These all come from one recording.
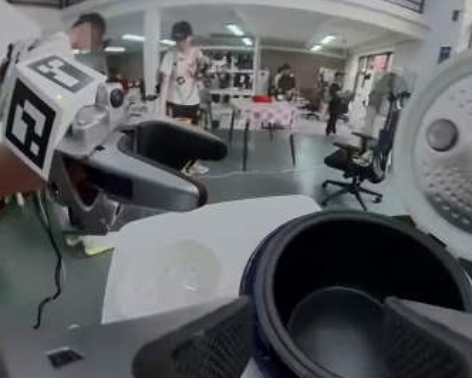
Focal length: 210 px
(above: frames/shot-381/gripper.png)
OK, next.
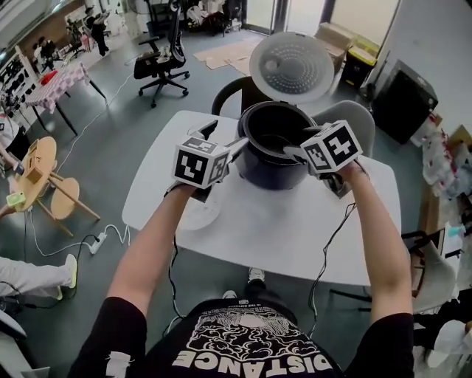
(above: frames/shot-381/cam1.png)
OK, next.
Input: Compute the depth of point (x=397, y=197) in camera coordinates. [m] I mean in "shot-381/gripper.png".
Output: about 2.10 meters
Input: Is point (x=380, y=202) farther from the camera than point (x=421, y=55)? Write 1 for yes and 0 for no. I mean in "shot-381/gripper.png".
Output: 0
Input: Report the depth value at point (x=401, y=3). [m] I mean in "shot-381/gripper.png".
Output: about 2.96 meters
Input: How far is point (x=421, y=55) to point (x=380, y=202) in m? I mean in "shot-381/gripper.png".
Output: about 4.11 meters
